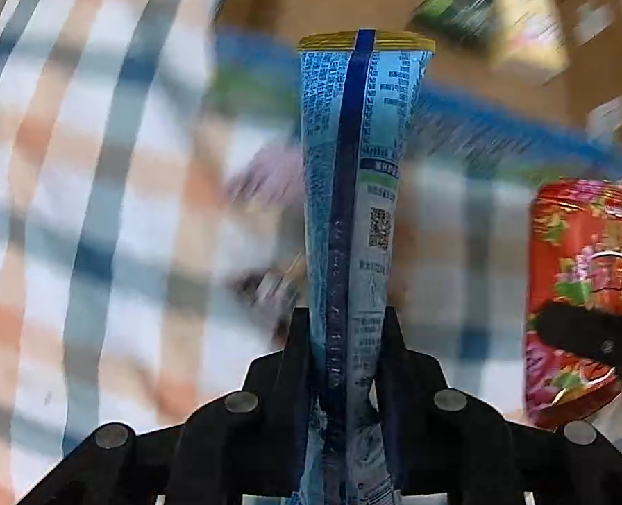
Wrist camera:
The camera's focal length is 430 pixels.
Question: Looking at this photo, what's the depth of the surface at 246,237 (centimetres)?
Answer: 29.0

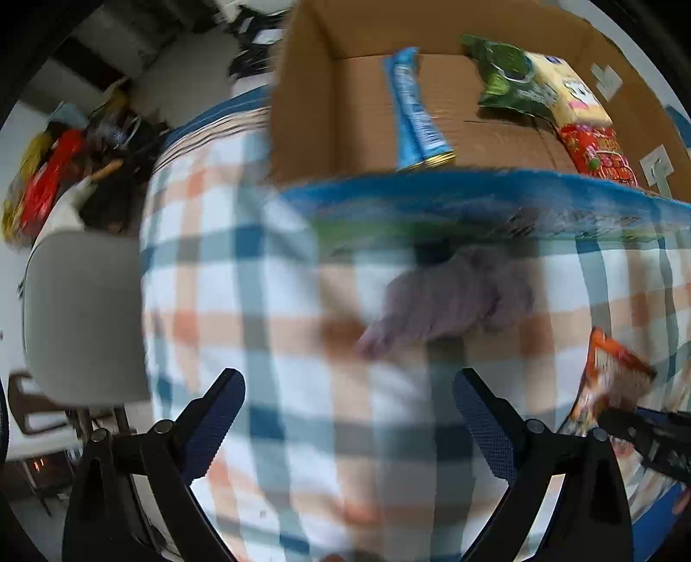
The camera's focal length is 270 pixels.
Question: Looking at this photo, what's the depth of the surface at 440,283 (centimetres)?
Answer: 14.9

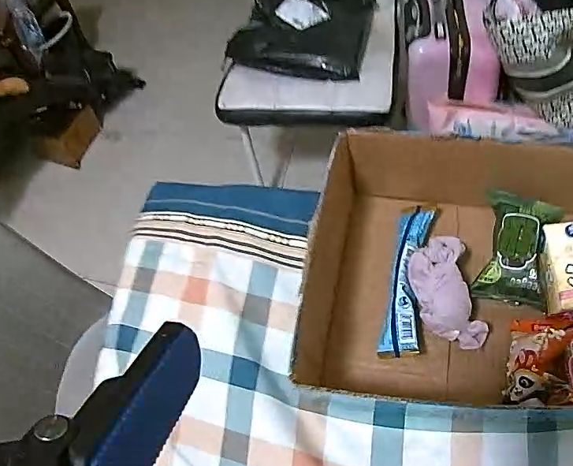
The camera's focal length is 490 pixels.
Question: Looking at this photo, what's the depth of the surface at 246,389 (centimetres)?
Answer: 45.9

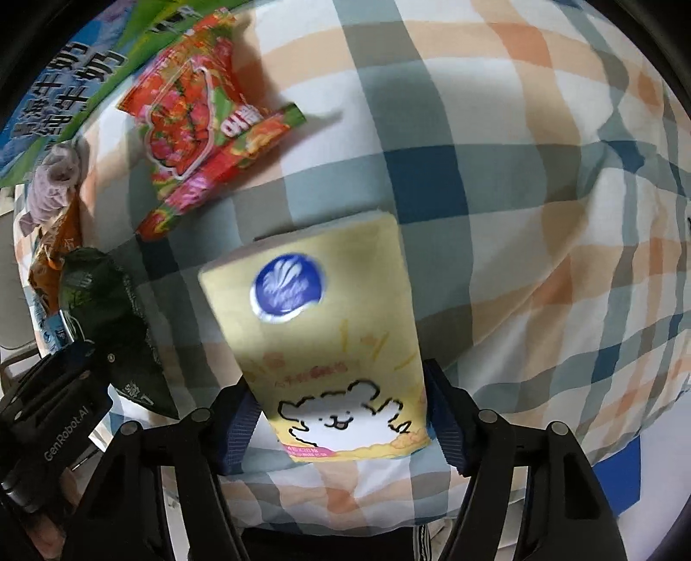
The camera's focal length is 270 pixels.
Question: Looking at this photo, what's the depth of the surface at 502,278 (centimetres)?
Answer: 8.7

